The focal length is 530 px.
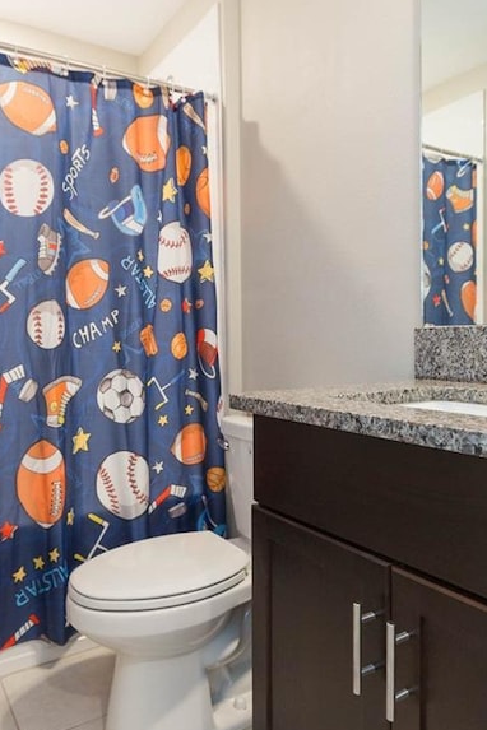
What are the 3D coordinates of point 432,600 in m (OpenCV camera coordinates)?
(0.23, 0.29, 0.69)

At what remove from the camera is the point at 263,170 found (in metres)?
1.80

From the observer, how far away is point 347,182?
4.89 ft

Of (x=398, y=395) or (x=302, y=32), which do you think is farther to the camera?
(x=302, y=32)

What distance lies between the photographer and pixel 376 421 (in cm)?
74

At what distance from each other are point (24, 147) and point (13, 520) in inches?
43.4

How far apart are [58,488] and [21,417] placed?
0.24 metres

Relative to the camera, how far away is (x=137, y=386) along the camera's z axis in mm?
1715

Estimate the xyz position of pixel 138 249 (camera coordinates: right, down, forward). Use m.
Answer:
(-0.35, -0.38, 1.71)

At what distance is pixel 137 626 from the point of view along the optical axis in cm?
117

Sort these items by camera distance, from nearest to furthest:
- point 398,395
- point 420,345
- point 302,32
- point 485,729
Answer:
point 485,729 < point 398,395 < point 420,345 < point 302,32

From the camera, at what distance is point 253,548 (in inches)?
39.5

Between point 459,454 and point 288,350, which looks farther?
point 288,350

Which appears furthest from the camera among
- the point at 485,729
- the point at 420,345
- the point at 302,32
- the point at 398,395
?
the point at 302,32

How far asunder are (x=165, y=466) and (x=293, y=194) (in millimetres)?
978

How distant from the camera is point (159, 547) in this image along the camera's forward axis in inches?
56.1

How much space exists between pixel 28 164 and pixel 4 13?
100cm

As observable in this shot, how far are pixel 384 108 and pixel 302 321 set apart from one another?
0.63m

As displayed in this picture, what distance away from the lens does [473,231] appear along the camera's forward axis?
1230 millimetres

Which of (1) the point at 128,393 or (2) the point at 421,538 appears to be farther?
(1) the point at 128,393

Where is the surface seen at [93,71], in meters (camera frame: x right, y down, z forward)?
(-0.48, -0.94, 1.64)

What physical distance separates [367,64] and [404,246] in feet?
1.64

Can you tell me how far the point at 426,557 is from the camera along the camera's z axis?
0.70m
